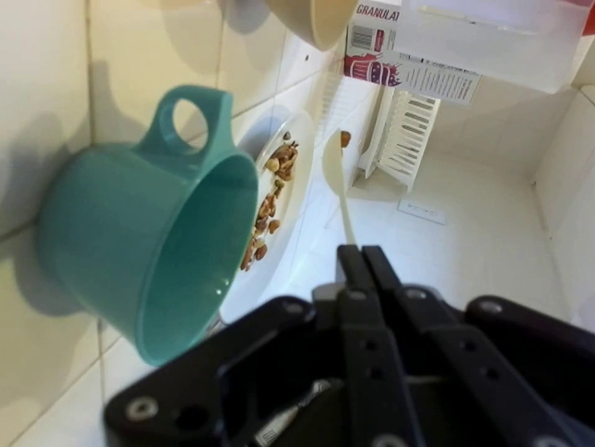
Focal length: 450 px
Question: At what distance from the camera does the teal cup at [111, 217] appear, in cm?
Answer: Roughly 16.2 centimetres from the viewpoint.

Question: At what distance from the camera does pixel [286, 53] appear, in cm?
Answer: Roughly 38.2 centimetres from the viewpoint.

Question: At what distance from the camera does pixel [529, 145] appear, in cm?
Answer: Roughly 144.4 centimetres from the viewpoint.

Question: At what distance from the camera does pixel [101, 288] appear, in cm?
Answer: Roughly 16.2 centimetres from the viewpoint.

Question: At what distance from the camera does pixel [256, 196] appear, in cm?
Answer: Roughly 22.6 centimetres from the viewpoint.

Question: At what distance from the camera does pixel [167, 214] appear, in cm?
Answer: Roughly 15.5 centimetres from the viewpoint.

